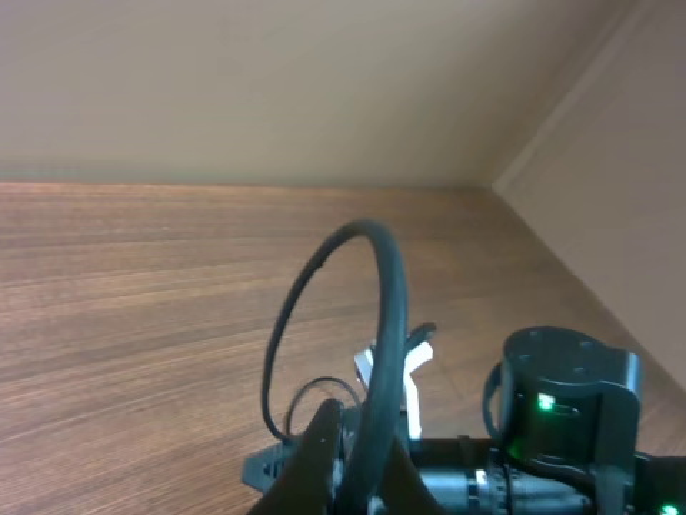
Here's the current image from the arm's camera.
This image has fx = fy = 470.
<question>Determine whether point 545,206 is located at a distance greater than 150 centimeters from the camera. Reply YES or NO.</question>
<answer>NO</answer>
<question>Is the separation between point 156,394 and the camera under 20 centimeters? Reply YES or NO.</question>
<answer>NO</answer>
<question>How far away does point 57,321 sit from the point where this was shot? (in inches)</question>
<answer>Maybe 15.7 inches.</answer>
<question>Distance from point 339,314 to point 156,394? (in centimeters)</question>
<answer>Best guess: 22.3 centimeters.</answer>
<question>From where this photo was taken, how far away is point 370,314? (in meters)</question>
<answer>I'd say 0.569 meters.</answer>
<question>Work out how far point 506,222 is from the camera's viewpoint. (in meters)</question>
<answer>Estimated at 0.918 meters.</answer>
